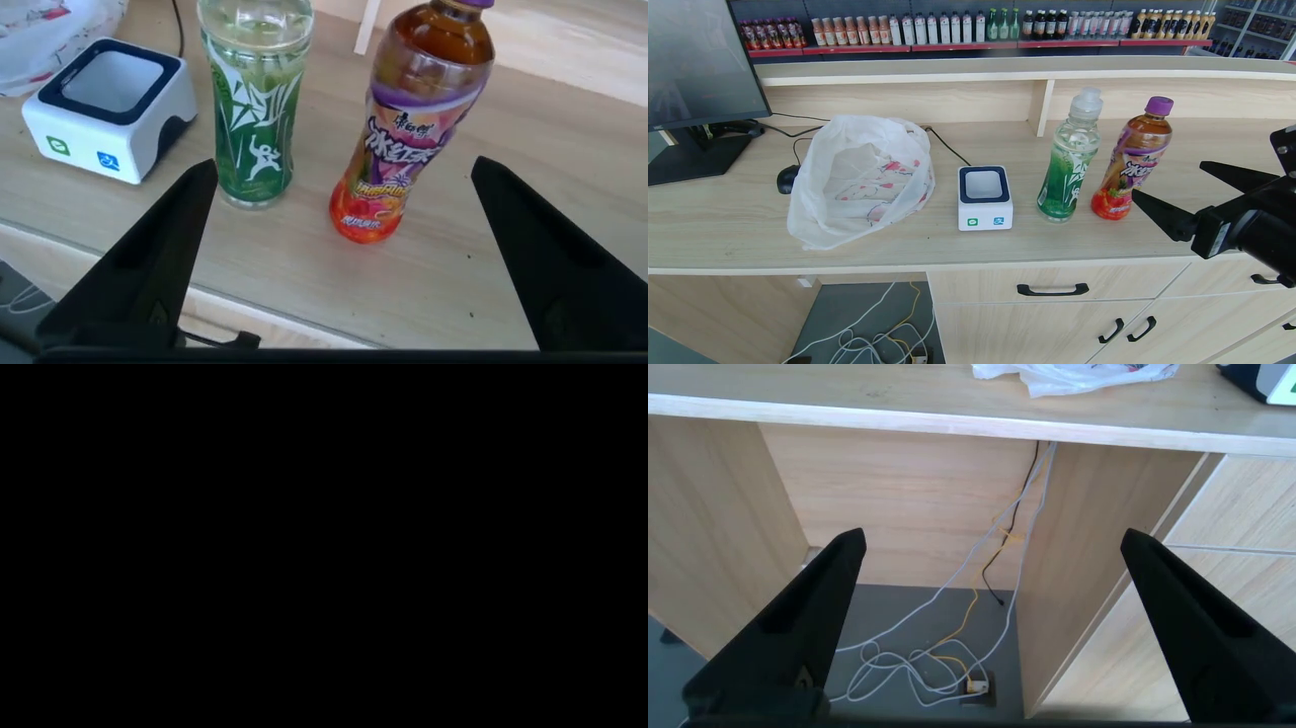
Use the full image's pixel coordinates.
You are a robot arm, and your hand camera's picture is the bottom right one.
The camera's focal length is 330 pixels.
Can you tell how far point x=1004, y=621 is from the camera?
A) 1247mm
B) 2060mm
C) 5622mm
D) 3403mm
A)
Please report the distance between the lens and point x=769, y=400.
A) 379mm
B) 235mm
B)
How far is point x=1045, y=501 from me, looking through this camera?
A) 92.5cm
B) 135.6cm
A)
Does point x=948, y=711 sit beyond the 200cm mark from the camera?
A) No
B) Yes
A)
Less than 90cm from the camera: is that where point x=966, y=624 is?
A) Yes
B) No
B)
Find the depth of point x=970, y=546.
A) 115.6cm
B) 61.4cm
A)
